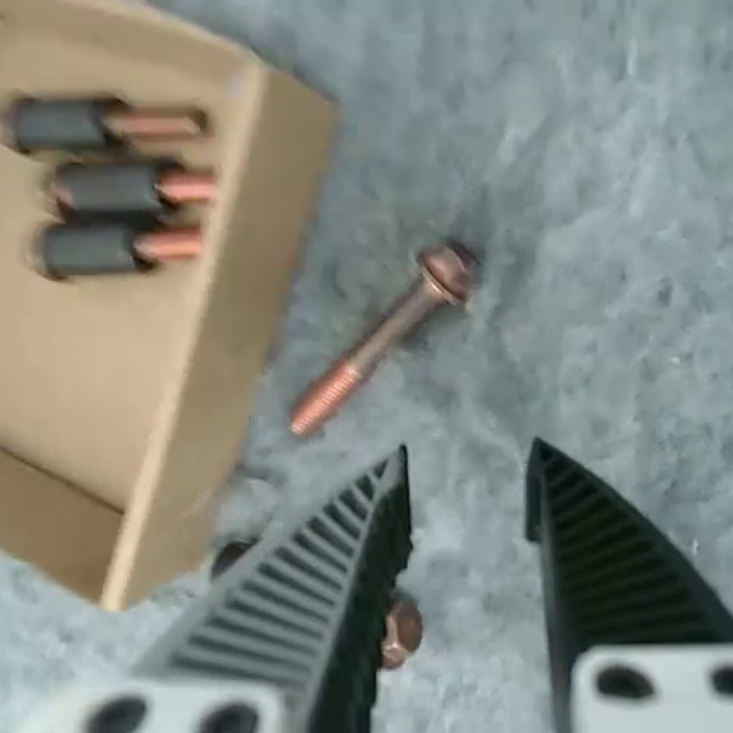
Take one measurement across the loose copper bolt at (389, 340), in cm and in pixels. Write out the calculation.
True size ~ 7.0 cm
Edges: (311, 433), (466, 250)
Apparent size = sqrt((466 - 311)**2 + (433 - 250)**2) = 240 px
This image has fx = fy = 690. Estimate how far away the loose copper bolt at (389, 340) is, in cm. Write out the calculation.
Depth = focal length * true size / apparent size = 690 * 7.0 / 240 = 20.1 cm
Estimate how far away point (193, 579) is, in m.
0.223
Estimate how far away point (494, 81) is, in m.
0.183
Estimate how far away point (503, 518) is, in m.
0.189
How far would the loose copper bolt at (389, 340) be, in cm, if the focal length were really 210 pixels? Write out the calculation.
Depth = focal length * true size / apparent size = 210 * 7.0 / 240 = 6.1 cm
